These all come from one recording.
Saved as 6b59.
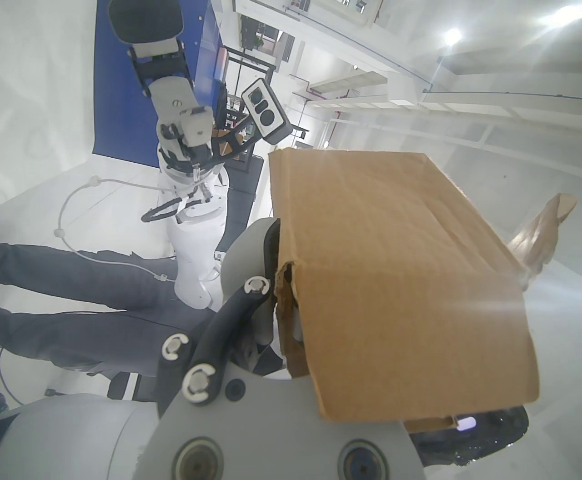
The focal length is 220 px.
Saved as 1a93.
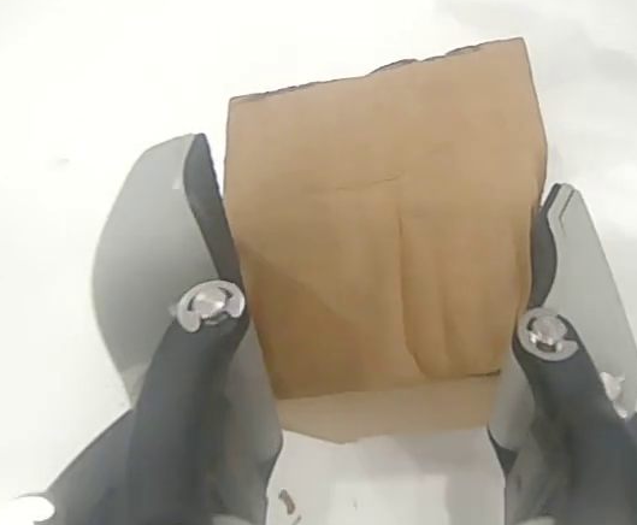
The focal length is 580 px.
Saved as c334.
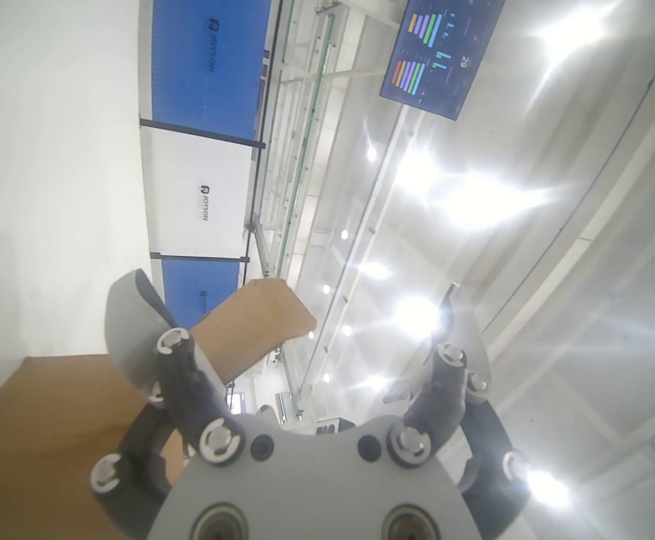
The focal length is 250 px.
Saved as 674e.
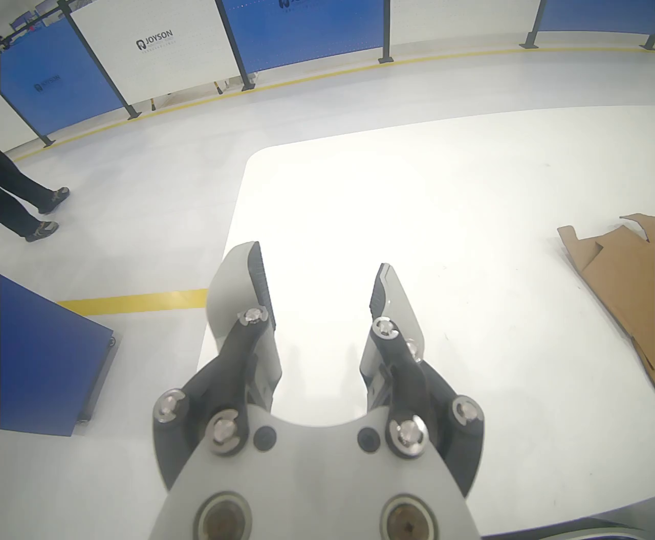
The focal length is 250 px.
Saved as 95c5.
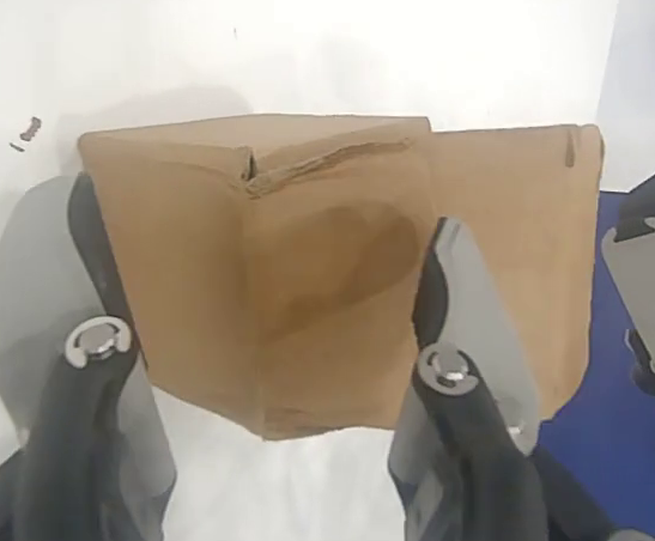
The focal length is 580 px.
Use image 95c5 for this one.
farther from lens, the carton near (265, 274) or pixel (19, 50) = pixel (19, 50)
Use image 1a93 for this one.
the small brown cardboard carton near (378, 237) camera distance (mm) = 128
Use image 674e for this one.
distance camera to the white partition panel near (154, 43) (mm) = 2131
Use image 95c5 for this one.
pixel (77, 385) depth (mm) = 83
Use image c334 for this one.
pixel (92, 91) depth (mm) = 199
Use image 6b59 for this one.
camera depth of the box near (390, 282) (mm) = 69
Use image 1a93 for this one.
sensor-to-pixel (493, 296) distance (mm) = 122
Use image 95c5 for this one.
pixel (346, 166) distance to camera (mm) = 131
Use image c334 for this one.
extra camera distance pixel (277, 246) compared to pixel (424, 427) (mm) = 6344
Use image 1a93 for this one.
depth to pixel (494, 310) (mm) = 122
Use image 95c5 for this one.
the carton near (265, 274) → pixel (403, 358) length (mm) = 48
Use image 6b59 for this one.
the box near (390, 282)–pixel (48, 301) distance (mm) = 1818
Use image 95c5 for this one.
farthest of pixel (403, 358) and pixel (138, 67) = pixel (138, 67)
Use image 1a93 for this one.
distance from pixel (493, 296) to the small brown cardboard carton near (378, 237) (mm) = 28
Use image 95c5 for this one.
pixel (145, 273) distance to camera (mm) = 141
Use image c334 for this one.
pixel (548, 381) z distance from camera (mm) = 3570
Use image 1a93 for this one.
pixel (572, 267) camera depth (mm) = 104
